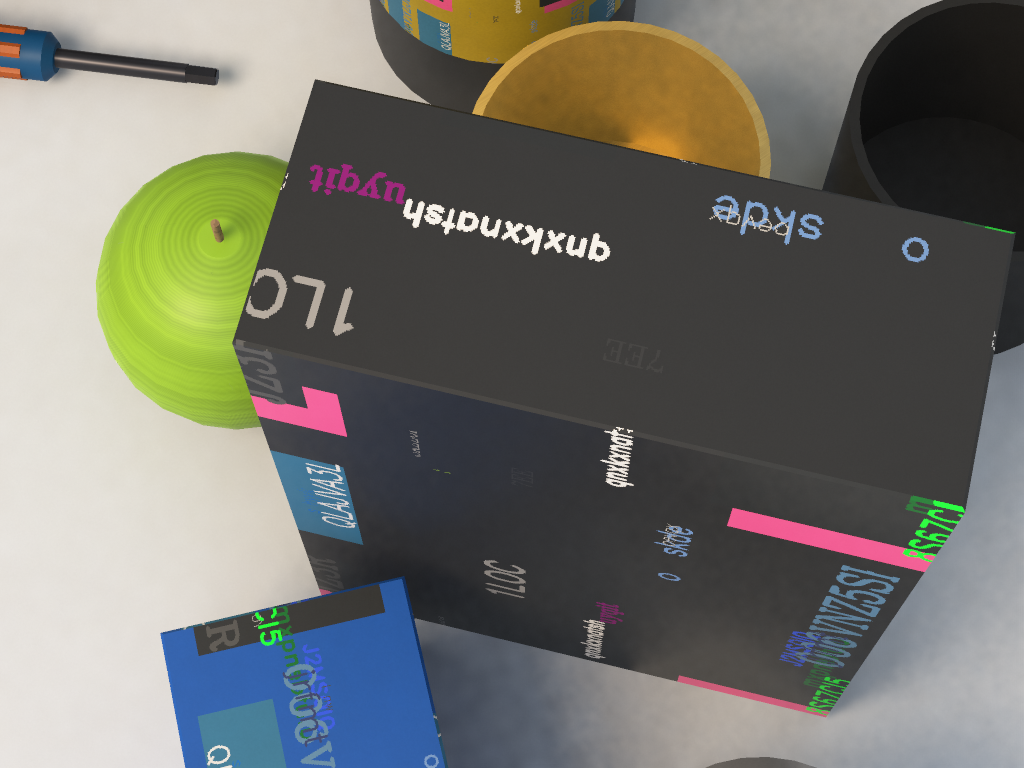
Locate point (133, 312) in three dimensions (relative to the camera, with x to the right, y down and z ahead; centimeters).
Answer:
(-10.7, -2.0, 60.0)

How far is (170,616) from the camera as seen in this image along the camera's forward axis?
63.6cm

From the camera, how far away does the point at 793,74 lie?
27.49 inches

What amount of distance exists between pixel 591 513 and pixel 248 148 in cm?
24.8

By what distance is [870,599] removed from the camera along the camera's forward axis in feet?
1.642

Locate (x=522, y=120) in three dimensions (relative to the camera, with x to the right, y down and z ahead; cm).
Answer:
(0.3, -8.1, 65.0)

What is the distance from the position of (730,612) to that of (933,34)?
199 mm

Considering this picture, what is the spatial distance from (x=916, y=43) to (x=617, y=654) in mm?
203

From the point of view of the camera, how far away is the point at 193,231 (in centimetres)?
59.7

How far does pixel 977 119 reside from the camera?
2.251 feet

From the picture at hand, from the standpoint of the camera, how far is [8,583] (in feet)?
2.099

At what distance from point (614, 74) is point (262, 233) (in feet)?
0.403

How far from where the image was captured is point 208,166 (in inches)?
24.07

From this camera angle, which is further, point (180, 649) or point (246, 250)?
point (246, 250)

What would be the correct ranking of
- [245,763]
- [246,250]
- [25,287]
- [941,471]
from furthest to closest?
[25,287], [246,250], [245,763], [941,471]

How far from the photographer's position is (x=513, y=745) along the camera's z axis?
24.49 inches
